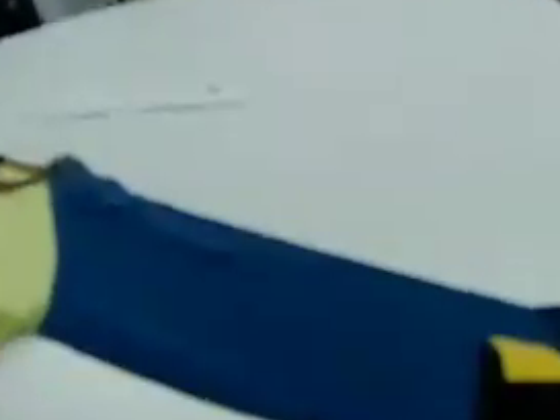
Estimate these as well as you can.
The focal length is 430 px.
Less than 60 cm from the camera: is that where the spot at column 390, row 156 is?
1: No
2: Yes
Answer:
2
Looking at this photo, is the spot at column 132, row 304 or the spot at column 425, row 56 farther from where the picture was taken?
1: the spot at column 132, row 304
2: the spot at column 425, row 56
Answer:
2
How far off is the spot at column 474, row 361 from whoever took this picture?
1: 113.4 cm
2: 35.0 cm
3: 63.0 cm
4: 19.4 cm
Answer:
4
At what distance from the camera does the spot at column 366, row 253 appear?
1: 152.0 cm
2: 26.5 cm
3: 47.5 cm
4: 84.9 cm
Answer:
2
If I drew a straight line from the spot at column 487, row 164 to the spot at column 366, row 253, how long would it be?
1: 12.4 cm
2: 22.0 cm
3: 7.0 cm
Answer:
1
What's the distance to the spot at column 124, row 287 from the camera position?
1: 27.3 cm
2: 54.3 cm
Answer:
1
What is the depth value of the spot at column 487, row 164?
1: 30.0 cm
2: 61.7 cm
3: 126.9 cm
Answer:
1
